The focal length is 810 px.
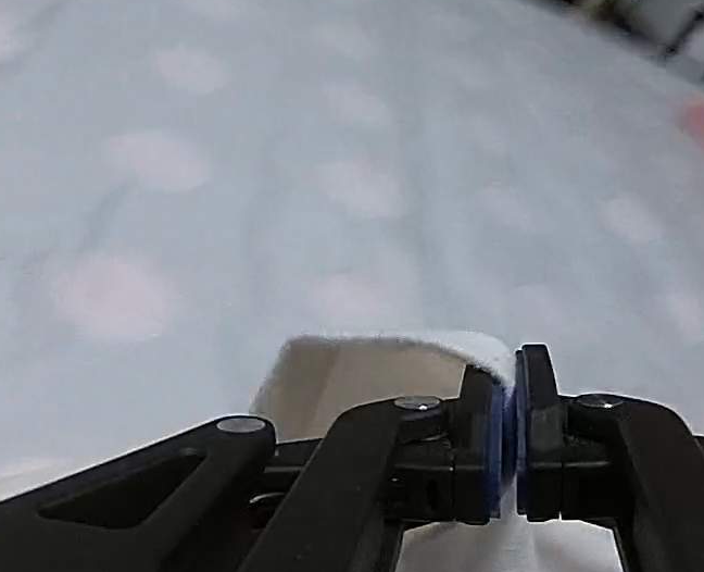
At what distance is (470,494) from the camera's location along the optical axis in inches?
3.96

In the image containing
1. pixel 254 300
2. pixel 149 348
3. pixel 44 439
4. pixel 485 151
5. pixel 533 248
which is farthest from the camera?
pixel 485 151

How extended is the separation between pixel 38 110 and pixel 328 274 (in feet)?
0.79

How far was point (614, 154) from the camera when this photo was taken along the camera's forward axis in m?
0.96

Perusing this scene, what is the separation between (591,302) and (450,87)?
1.143 feet

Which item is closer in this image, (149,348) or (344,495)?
(344,495)

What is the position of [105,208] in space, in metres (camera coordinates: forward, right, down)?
(0.506, -0.161, -0.046)

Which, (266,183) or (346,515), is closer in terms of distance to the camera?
(346,515)

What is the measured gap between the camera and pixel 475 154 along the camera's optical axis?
0.79 m

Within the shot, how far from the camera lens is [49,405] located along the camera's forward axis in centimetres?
37.8

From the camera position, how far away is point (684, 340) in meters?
0.68

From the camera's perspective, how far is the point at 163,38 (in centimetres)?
70.4

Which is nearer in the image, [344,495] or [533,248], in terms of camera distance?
[344,495]

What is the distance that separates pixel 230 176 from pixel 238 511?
521 millimetres

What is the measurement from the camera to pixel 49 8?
65.6cm

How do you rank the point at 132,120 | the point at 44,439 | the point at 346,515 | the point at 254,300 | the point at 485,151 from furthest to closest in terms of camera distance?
the point at 485,151
the point at 132,120
the point at 254,300
the point at 44,439
the point at 346,515

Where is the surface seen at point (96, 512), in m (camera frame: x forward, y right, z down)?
(0.084, -0.029, 0.025)

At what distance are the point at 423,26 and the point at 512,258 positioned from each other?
1.567 ft

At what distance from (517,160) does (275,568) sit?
0.80 meters

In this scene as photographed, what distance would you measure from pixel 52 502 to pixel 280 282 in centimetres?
44.8

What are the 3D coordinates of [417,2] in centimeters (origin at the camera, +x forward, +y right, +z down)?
(108.7, 8.6, -39.7)

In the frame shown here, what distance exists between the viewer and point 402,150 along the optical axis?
737mm

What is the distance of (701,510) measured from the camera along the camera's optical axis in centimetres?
7.2
